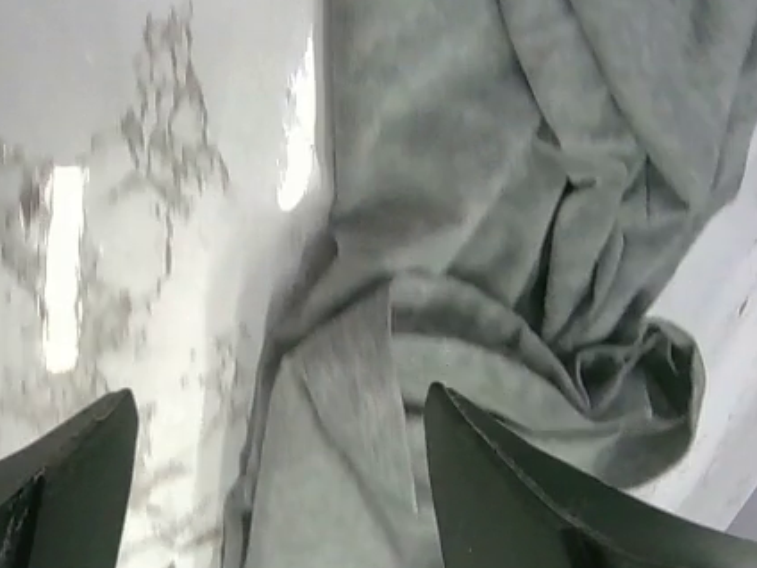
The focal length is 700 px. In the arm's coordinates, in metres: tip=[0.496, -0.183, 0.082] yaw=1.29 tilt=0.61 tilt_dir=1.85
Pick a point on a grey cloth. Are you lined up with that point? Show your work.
Grey cloth: at (557, 49)
Spot straight below the gripper: (159, 269)
Error right in the image: about 0.143 m
Error up in the image: about 0.045 m
Image right, in the arm's axes = (cos(yaw), sin(yaw)) = (cos(1.29), sin(1.29)) = (0.277, 0.961)
Image up, in the arm's axes = (-sin(yaw), cos(yaw)) = (-0.961, 0.277)
Move = error right * image right + error up * image up = 0.143 * (0.277, 0.961) + 0.045 * (-0.961, 0.277) = (-0.004, 0.150) m
New position = tip + move = (0.496, -0.183) + (-0.004, 0.150) = (0.492, -0.033) m
Length of the move = sqrt((-0.004)^2 + 0.150^2) = 0.150 m
Lined up (within 0.02 m)? 0.150 >= 0.02, so no
